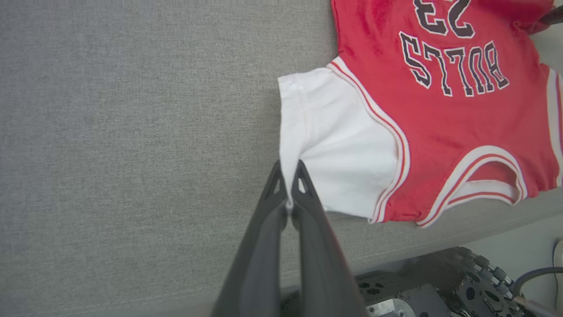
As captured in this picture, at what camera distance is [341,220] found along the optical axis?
20.1 cm

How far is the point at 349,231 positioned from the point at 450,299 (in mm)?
364

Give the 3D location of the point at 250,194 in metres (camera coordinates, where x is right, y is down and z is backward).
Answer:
(-0.025, 0.037, -0.183)

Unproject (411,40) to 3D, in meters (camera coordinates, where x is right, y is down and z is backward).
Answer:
(0.145, -0.123, -0.233)

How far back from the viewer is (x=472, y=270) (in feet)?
1.277

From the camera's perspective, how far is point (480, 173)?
23.4cm

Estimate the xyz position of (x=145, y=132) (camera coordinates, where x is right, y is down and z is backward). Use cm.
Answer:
(-10.9, -1.5, -17.1)

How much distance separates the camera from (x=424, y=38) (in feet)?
0.781

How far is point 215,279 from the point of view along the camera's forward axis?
0.574 feet

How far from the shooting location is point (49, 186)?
0.505ft

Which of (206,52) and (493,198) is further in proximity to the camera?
(493,198)

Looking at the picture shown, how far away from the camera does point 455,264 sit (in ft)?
1.338

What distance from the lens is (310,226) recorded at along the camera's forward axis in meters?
0.070

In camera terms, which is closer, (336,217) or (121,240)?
(121,240)

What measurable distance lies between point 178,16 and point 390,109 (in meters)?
0.217

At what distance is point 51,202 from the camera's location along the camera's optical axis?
0.502ft

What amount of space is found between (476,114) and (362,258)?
207mm

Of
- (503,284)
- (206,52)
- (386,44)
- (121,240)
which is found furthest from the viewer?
(503,284)

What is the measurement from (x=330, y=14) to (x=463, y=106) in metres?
0.179

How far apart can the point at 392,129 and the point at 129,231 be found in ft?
0.758

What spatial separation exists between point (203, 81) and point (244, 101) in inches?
1.52

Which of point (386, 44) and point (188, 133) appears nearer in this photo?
point (188, 133)

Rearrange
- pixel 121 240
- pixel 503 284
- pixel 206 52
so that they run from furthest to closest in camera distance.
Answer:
pixel 503 284
pixel 206 52
pixel 121 240
